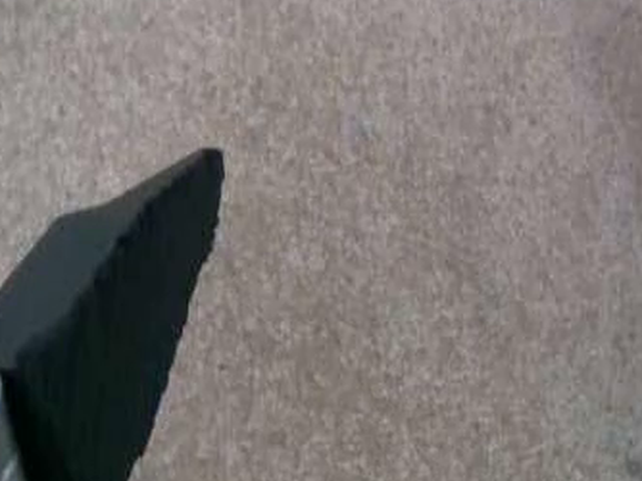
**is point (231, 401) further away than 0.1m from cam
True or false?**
true

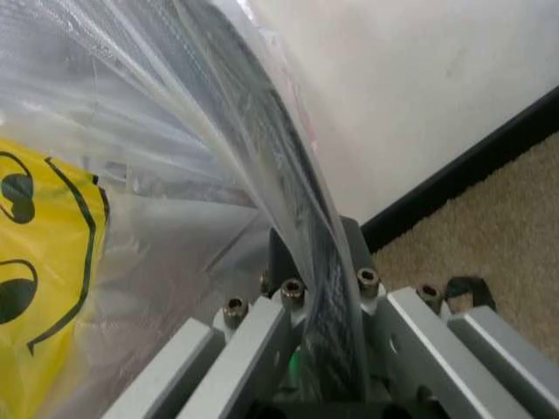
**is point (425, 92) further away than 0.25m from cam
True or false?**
true

